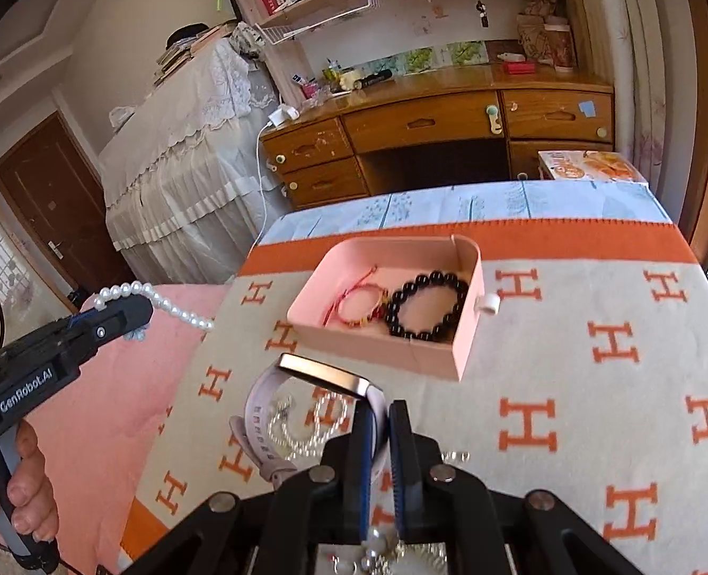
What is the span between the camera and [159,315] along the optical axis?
0.849 meters

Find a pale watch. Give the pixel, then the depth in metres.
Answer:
(319,378), 0.122 metres

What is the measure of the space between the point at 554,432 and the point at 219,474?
313mm

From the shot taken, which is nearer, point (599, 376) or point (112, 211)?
point (599, 376)

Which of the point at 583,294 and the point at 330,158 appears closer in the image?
the point at 583,294

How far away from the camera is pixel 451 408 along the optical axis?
0.239 m

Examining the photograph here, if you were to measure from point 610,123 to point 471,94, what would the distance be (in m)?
0.414

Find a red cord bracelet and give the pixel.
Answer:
(356, 297)

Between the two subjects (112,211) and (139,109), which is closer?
(139,109)

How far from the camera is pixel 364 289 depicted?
0.377 metres

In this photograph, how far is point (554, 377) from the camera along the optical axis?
220mm

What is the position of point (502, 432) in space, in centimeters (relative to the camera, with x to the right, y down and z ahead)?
(11.2, 10.8, 20.8)

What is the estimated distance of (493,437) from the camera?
208 mm

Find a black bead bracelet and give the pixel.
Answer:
(427, 303)

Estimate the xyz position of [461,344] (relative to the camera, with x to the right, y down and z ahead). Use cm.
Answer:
(8.6, 4.4, 24.5)

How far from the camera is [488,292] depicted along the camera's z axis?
12.14 inches

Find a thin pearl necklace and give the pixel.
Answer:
[309, 426]

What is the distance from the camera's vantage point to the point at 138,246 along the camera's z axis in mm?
1781

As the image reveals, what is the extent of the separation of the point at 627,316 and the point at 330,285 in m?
0.322

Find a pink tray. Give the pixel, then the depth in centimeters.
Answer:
(319, 331), 30.0 centimeters

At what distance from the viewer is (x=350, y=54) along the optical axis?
120.5 centimetres

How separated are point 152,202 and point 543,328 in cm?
176.7

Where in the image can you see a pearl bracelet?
(174,310)
